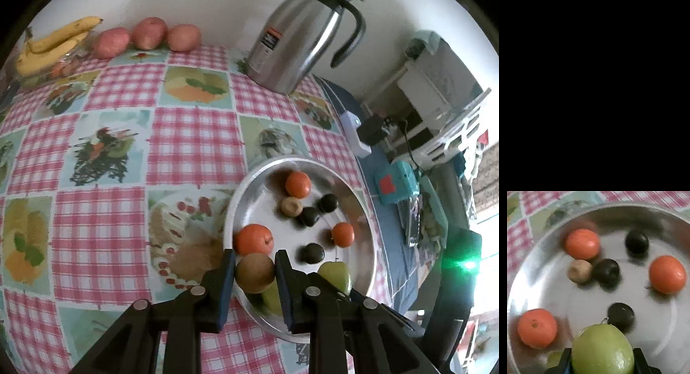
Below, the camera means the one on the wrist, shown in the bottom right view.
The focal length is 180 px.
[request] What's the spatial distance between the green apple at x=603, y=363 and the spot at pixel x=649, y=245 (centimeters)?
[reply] 14cm
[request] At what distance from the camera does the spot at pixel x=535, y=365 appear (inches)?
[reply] 6in
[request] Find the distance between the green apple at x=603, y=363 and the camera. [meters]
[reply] 0.09m
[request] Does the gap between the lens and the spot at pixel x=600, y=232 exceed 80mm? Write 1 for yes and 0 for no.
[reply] 1
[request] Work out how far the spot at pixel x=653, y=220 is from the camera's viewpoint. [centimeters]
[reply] 18cm
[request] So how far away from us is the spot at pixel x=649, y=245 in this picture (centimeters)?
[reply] 19cm
